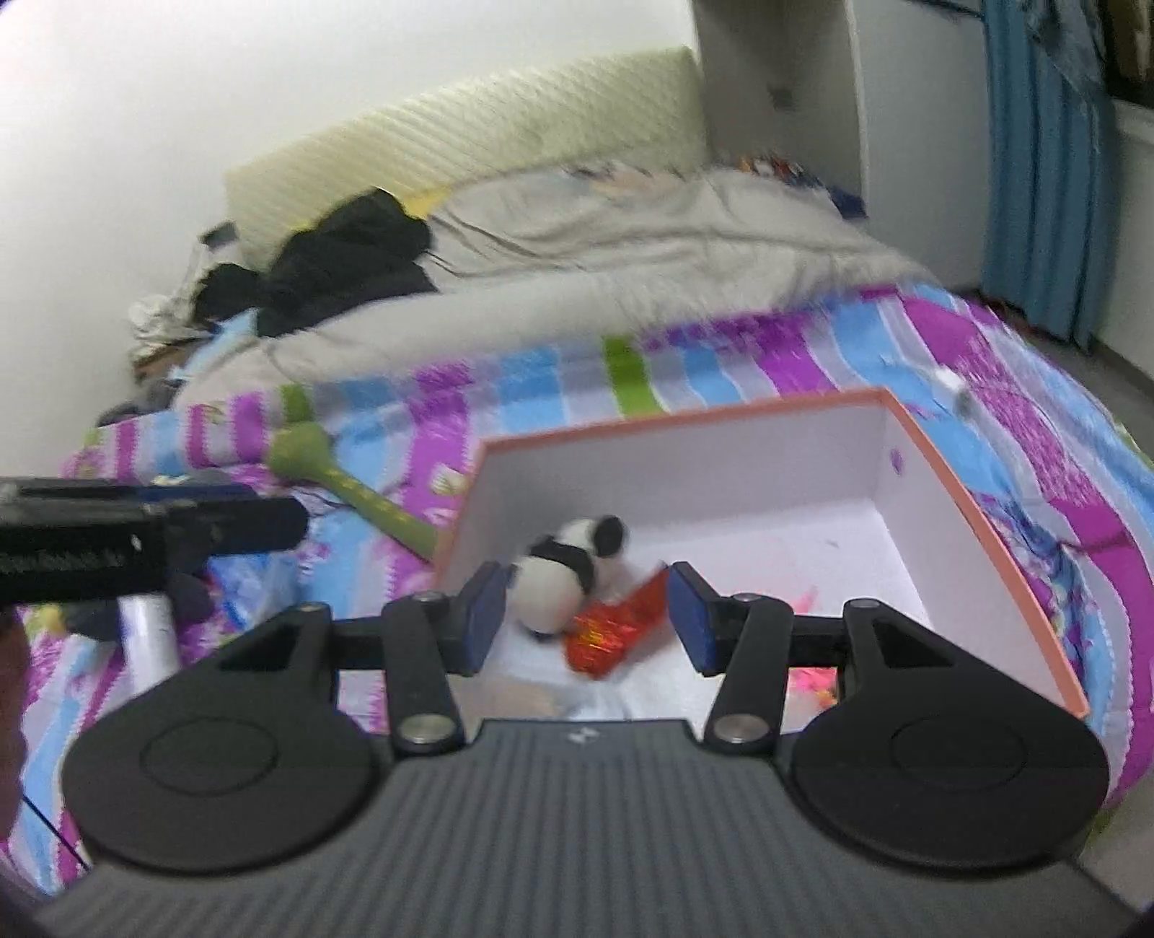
To pick up the panda, how wide is it across?
Options: 106 mm | 58 mm

58 mm

Tell me how far it is between the panda at 562,568 and the padded headboard at 635,105.
Options: 3897 mm | 1828 mm

1828 mm

How long is the panda, measured along its longest visible side?
Options: 414 mm | 809 mm | 212 mm | 109 mm

109 mm

distance from camera to the padded headboard?
Options: 1639 mm | 2804 mm

1639 mm

